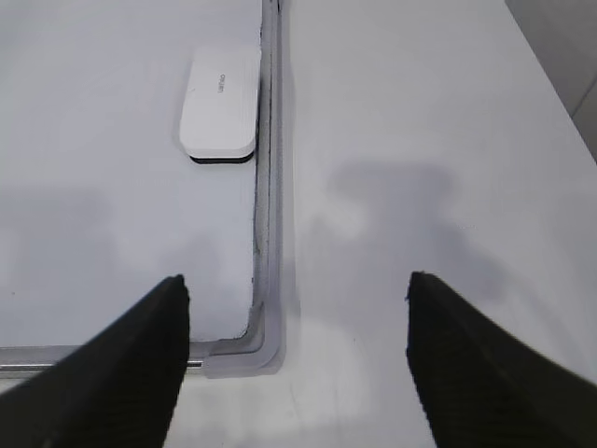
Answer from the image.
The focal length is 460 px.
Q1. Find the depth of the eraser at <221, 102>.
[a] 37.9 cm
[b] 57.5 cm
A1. a

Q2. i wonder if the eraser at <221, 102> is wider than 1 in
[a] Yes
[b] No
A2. a

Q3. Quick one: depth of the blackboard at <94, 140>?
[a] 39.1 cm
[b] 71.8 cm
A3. a

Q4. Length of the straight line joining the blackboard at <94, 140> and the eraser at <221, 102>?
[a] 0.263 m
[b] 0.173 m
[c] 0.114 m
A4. c

